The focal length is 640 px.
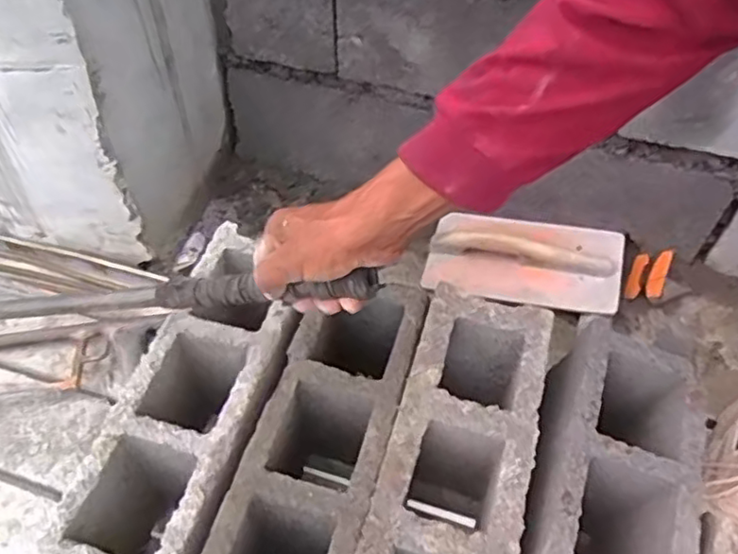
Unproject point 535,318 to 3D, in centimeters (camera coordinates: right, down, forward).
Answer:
(18.0, 4.4, 69.2)

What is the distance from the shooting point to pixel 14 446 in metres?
0.84

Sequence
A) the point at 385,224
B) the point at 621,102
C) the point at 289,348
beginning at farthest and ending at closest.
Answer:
1. the point at 289,348
2. the point at 385,224
3. the point at 621,102

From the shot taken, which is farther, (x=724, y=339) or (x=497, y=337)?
(x=724, y=339)

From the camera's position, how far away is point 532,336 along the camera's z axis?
0.68m

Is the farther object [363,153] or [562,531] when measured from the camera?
[363,153]

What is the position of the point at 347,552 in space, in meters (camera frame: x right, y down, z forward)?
(-0.018, 0.236, 0.552)

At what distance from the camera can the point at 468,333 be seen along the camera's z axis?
2.386 feet

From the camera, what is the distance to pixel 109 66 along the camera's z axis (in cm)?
82.3

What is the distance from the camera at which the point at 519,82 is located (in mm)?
407

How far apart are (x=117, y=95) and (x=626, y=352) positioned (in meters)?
0.71

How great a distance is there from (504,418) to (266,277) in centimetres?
27.7

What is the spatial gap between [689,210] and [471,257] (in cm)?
35.0

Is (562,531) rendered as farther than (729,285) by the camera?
No

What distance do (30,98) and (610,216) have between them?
870 millimetres

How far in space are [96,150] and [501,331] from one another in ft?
1.91

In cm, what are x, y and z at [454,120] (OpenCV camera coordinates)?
(5.8, -10.5, 43.0)

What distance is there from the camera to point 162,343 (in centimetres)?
67.9

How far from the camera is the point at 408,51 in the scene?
94.6 centimetres

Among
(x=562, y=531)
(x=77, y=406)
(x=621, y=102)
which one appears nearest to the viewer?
(x=621, y=102)

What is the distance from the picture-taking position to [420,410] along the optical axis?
2.068 feet

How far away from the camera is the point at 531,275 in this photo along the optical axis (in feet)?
3.45

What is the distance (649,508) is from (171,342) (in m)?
0.52
